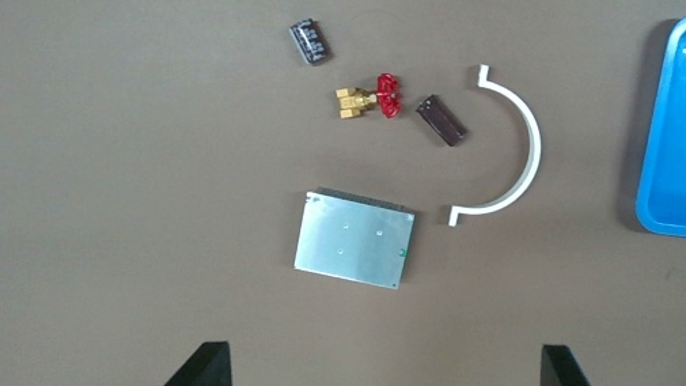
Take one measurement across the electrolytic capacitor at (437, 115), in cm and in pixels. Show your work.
Physical size ≈ 6.6 cm
Opposite edges: (423, 100), (461, 141)
Apparent size = sqrt((461 - 423)^2 + (141 - 100)^2) = 56 px
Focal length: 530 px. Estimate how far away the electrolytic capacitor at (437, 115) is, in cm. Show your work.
Depth = focal length * physical size / apparent size = 530 * 6.6 / 56 = 62.5 cm
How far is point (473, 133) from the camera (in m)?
0.650
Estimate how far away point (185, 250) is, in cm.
67.4
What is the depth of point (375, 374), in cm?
70.7
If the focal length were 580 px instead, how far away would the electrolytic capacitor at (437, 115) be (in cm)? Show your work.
Depth = focal length * physical size / apparent size = 580 * 6.6 / 56 = 68.4 cm
